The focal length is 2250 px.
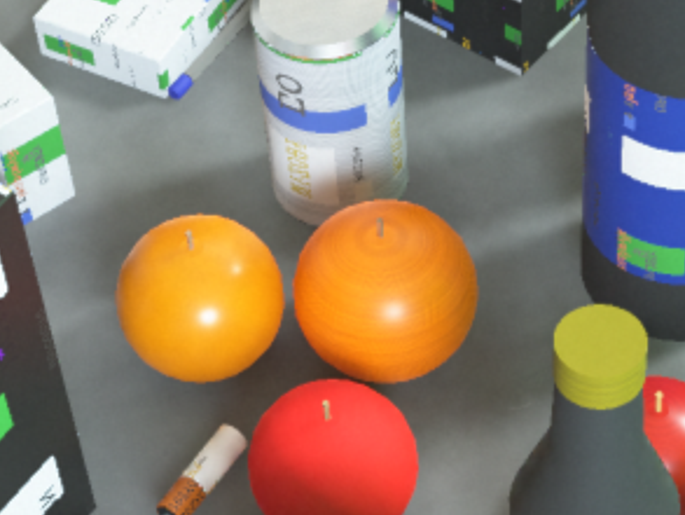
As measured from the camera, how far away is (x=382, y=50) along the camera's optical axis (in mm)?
1000

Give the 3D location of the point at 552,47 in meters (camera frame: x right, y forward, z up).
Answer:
(0.107, 1.149, 0.106)

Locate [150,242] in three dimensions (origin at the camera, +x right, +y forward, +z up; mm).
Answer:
(-85, 994, 7)

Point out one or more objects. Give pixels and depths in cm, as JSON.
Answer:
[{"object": "box", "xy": [141, 8], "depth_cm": 114.8}, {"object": "can", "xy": [330, 85], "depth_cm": 99.9}]

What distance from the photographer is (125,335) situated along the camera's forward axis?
1.004m

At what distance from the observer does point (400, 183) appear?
1076 mm

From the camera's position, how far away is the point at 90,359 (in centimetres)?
103.7

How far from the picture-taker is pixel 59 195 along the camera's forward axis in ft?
3.596

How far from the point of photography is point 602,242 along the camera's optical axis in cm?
100.2

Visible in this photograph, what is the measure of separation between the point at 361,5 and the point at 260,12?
1.77 inches

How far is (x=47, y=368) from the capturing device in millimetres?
897

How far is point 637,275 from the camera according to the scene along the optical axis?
0.997m
